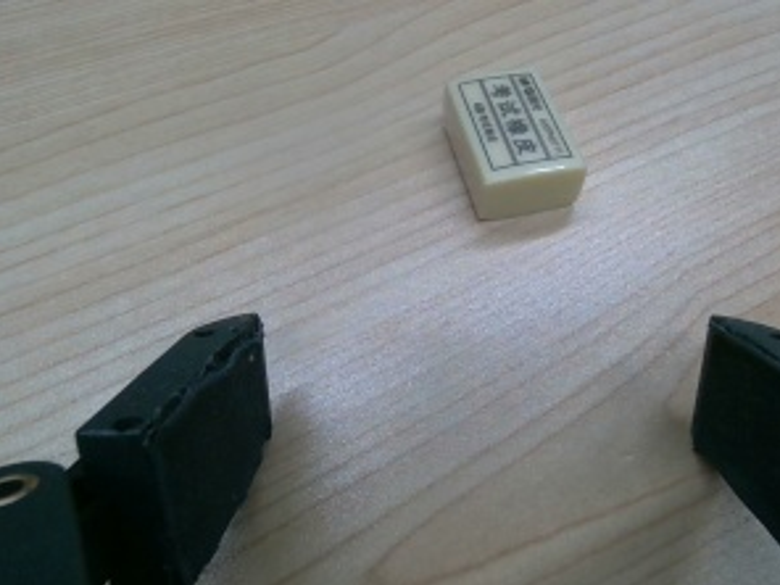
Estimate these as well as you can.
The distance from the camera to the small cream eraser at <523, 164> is 12 centimetres.
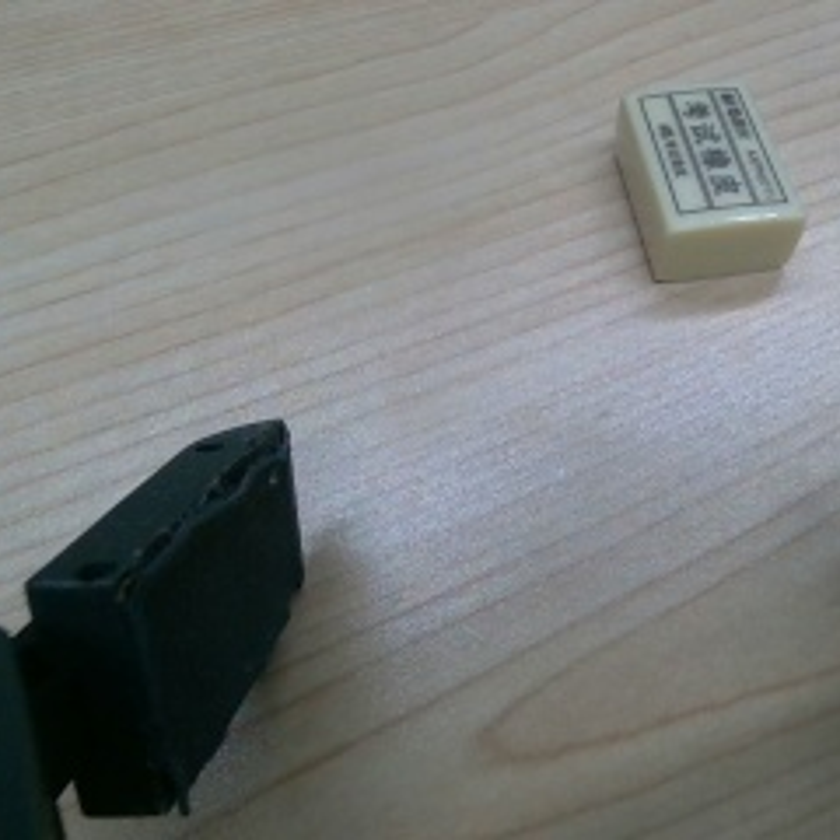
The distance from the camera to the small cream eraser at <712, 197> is 12 centimetres.
